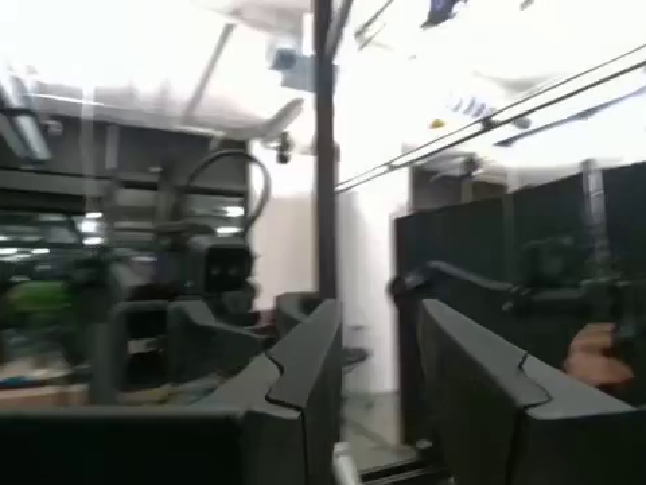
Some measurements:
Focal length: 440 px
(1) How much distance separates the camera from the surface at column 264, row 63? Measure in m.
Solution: 3.758 m.
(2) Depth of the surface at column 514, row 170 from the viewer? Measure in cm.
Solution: 388.8 cm.
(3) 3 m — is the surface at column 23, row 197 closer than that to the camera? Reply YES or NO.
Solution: NO.
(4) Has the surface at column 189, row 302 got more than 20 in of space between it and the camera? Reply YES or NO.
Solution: NO.
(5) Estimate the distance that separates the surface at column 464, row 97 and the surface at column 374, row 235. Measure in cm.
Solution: 163.8 cm.
